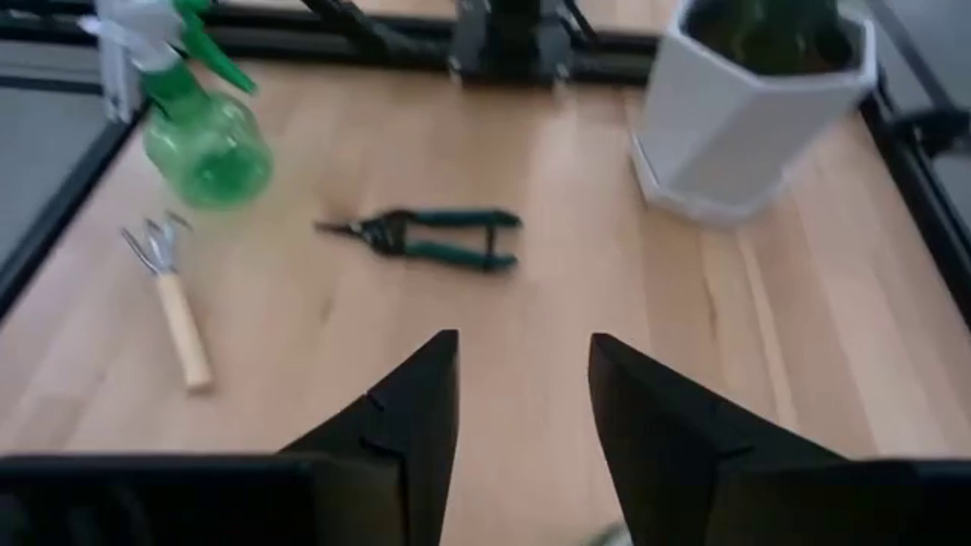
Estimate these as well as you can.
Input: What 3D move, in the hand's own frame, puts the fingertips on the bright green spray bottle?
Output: Head 228 mm left, 8 mm up and 298 mm forward.
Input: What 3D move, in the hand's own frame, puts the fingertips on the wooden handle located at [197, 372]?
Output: Head 204 mm left, 125 mm down and 190 mm forward.
